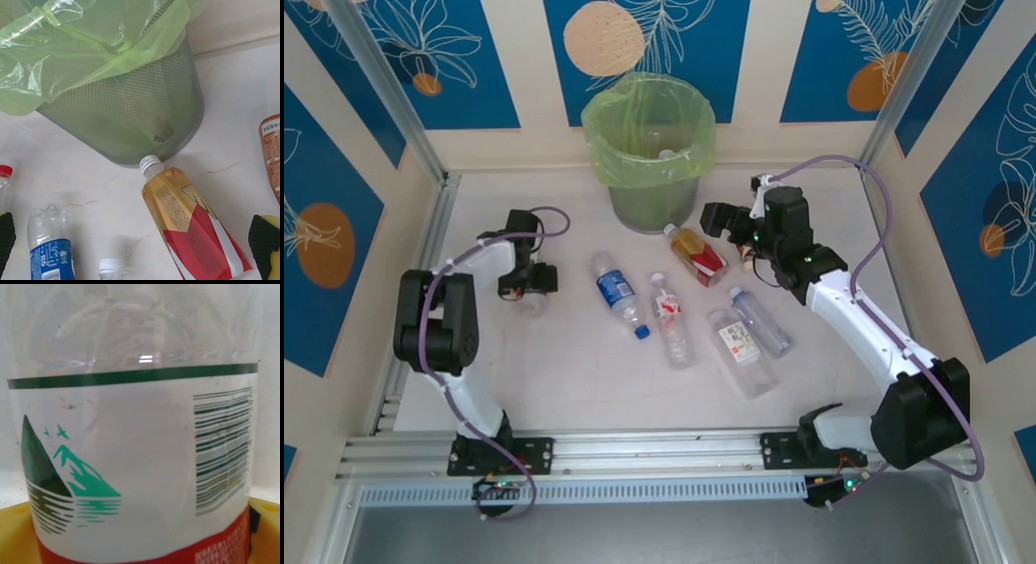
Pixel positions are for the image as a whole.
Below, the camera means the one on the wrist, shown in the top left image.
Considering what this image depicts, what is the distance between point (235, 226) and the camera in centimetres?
30.1

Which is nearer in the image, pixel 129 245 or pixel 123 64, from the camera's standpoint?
pixel 123 64

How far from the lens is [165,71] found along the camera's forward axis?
0.844ft

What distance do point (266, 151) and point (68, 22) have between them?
247 millimetres

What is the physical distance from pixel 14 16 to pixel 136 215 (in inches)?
13.16

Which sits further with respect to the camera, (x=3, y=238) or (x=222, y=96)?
(x=222, y=96)

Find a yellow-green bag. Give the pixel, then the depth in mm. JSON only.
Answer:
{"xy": [108, 52], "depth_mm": 185}

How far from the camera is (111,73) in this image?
198mm

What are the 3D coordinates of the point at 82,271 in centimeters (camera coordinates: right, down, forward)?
(-8.5, 19.4, 35.3)

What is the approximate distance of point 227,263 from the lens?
0.749 ft

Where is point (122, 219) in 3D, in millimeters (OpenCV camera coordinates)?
(-26, 121, 368)

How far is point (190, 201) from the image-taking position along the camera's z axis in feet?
0.905

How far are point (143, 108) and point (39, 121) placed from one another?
40.9 centimetres

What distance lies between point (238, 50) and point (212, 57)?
4.4cm

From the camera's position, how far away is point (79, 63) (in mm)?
184

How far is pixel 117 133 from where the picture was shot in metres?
0.309

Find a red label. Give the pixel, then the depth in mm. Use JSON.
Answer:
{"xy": [197, 233], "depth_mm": 253}

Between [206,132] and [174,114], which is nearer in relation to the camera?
[174,114]

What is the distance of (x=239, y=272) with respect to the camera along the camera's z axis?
22.2 centimetres
